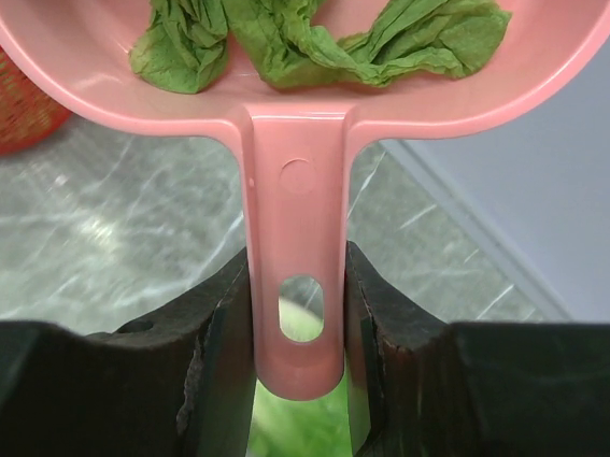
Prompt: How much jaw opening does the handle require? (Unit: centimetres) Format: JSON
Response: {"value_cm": 2.6}

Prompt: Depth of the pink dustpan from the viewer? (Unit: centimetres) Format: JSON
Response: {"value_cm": 10.9}

